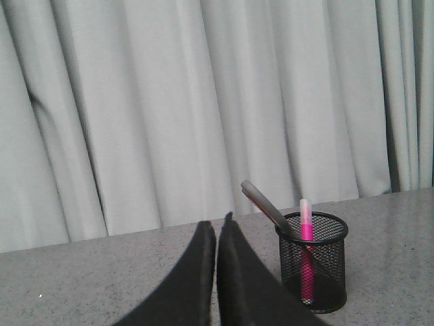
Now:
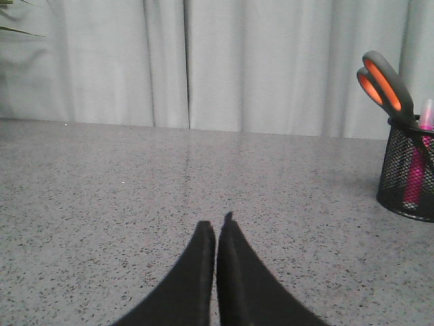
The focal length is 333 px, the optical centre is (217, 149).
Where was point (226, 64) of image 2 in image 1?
[134, 170]
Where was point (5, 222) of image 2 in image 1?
out of view
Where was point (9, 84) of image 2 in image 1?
out of view
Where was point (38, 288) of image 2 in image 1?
out of view
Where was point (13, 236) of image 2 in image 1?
out of view
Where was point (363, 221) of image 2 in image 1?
out of view
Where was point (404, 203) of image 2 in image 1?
[302, 300]
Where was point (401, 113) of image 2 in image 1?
[282, 225]
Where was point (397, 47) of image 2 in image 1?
[280, 130]
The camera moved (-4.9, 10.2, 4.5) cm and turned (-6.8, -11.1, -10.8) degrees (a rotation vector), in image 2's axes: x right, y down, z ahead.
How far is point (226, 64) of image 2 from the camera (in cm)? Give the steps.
Same point in image 1: (134, 170)
Lens distortion: small
With the camera's turn undone = (134, 170) rotated by (6.8, 11.1, 10.8) degrees = (201, 121)
Parallax in y = 121 − 64 = 57 px
Pixels from centre = 121 − 149 = -28 px
Depth = (focal length × move down − pixels from centre × move ahead) ÷ parallax = (333 × 10.2 − (-28) × 4.5) ÷ 57 = (3396.6 − (-126)) ÷ 57 = 3522.6 ÷ 57 = 61.8 cm
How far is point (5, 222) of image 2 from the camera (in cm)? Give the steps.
Same point in image 1: out of view, so can't triangulate
Estimated depth ≈ 32.3 cm
